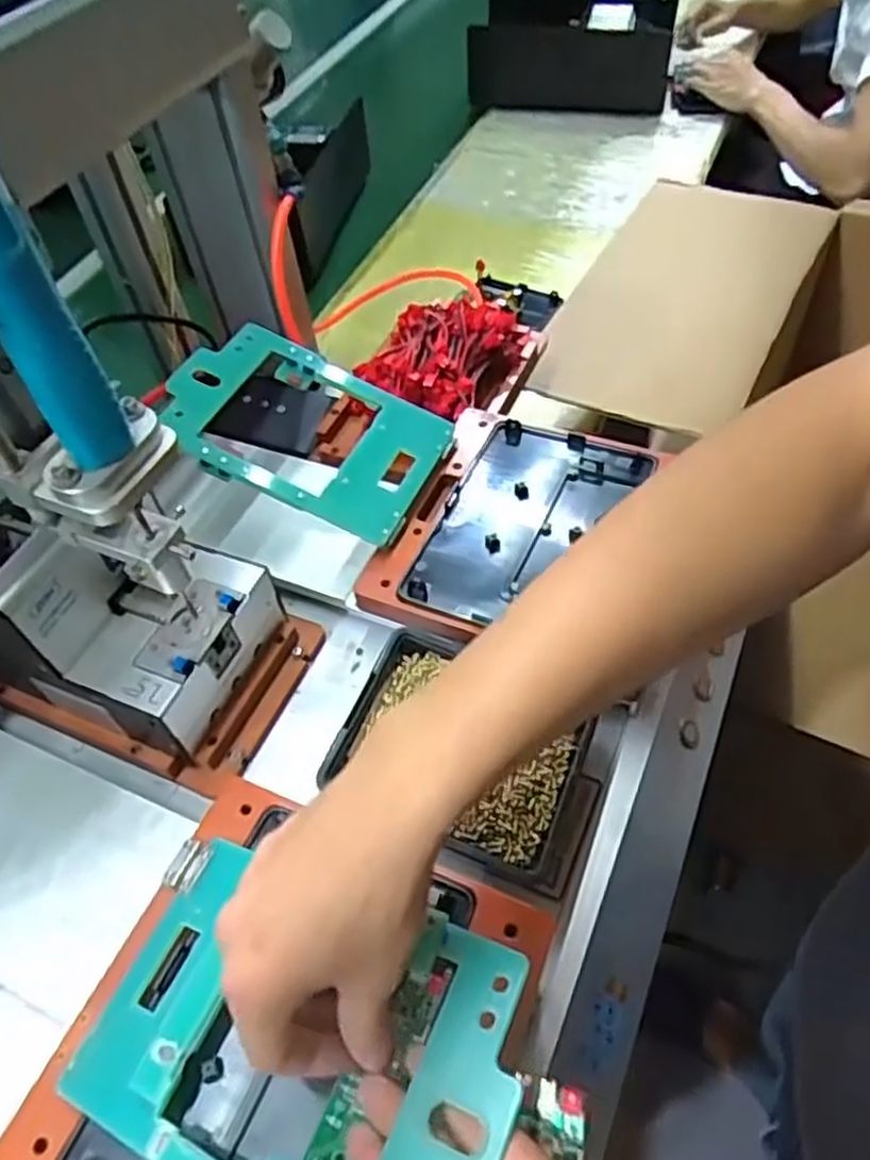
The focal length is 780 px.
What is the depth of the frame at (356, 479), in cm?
58.3
